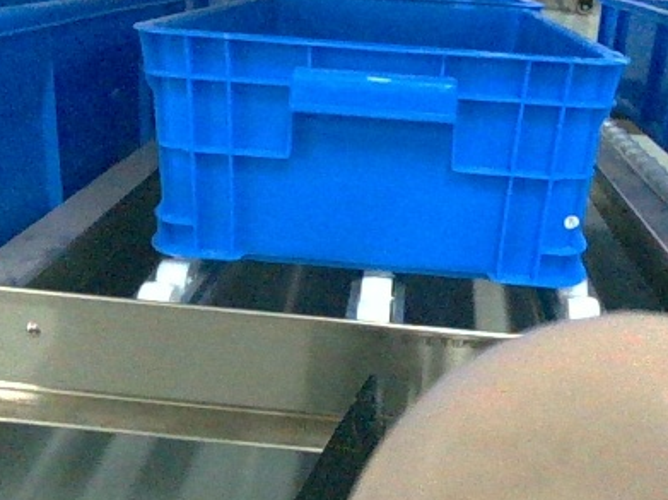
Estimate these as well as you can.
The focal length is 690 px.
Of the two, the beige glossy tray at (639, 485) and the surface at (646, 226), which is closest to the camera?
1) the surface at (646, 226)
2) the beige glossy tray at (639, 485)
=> 2
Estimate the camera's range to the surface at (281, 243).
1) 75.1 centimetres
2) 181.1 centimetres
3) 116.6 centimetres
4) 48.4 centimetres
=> 4
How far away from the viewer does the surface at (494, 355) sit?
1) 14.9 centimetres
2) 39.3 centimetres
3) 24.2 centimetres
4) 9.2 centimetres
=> 4
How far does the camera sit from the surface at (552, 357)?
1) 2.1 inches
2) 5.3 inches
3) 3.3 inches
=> 3
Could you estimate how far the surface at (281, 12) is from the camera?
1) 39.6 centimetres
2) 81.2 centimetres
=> 2
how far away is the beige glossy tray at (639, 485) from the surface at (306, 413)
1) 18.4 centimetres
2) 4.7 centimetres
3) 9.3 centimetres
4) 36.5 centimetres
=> 4
